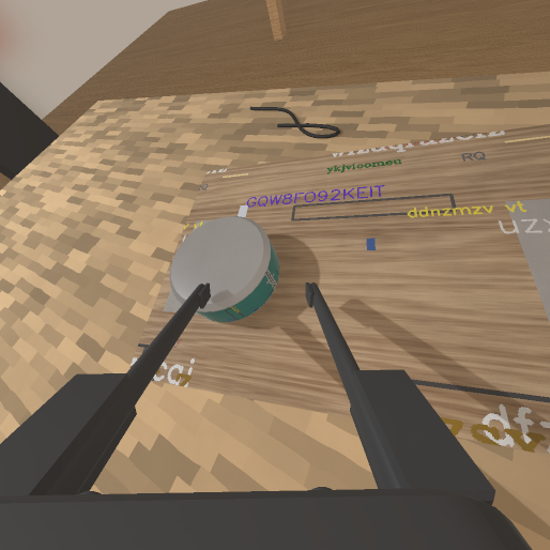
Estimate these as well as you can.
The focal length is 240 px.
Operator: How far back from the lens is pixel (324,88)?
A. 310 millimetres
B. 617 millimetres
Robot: A. 310 millimetres
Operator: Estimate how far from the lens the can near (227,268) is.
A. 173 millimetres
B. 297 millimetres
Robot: A. 173 millimetres
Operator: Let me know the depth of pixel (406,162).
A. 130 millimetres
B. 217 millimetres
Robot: B. 217 millimetres
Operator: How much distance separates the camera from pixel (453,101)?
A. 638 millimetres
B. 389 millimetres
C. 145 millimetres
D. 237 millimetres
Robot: D. 237 millimetres
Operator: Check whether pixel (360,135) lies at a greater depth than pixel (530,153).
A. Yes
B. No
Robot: A. Yes
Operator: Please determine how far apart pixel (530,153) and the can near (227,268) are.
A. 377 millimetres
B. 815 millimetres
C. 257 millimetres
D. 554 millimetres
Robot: C. 257 millimetres
